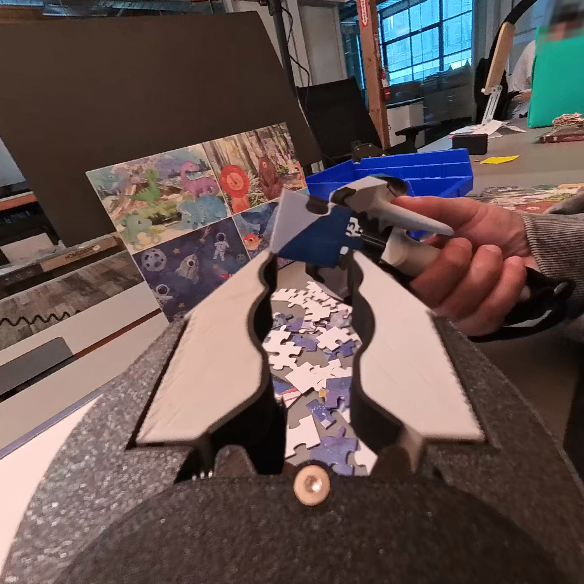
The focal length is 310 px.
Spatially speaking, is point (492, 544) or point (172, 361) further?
point (172, 361)

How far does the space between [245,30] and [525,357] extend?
0.659 meters

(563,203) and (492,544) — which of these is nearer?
(492,544)

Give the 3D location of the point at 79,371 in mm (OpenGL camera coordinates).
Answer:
(-267, -100, -424)

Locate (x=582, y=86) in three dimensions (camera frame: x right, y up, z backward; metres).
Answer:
(0.945, 0.670, -0.922)

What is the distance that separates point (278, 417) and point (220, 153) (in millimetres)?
385

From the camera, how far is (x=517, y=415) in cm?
6.4

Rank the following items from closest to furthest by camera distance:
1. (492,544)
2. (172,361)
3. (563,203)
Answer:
(492,544), (172,361), (563,203)

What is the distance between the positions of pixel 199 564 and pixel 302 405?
0.784 feet

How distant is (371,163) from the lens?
0.714m

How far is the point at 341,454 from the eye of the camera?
8.93 inches

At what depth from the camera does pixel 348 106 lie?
63.89 inches

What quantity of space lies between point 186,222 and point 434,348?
0.438 meters

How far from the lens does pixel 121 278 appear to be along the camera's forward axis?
9.773 ft

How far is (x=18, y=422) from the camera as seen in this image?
1.195ft

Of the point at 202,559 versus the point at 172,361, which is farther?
the point at 172,361

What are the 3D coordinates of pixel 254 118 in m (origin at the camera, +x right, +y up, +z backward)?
(-0.063, 0.302, -0.541)

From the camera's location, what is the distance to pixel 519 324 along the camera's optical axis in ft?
0.691

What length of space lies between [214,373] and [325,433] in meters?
0.196

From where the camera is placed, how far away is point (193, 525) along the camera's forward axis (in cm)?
4.9

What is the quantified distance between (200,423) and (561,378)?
0.278 m

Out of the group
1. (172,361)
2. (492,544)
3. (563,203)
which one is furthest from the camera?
(563,203)

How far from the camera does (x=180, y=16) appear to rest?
1.655 ft
